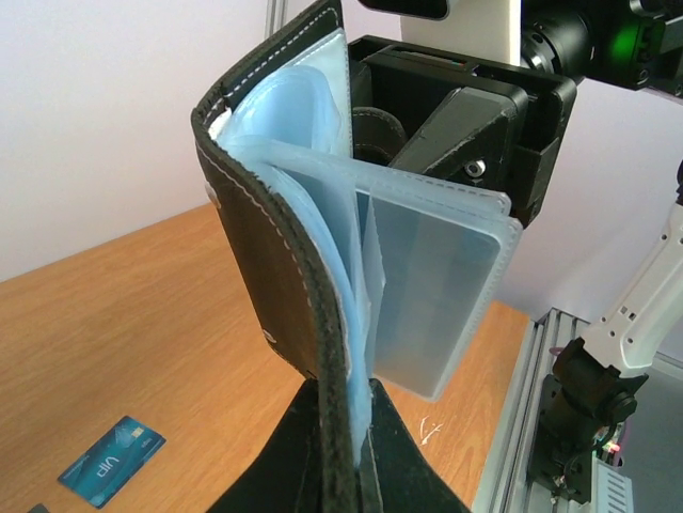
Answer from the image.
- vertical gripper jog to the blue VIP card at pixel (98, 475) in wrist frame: 309 mm down.
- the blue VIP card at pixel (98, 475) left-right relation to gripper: Left.
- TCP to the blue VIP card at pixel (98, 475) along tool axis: 202 mm.
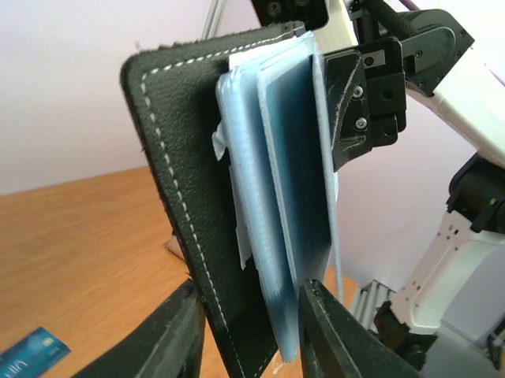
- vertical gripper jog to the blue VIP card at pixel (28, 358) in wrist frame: 294 mm down.
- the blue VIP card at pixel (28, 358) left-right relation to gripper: Left.
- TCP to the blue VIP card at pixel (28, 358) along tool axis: 179 mm.
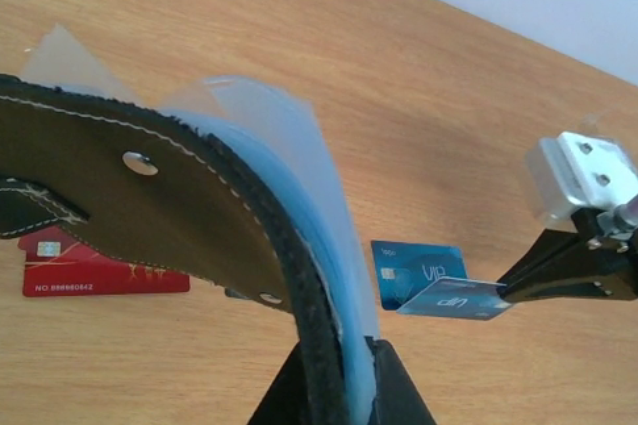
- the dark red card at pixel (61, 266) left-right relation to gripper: Left.
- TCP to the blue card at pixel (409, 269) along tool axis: 251 mm.
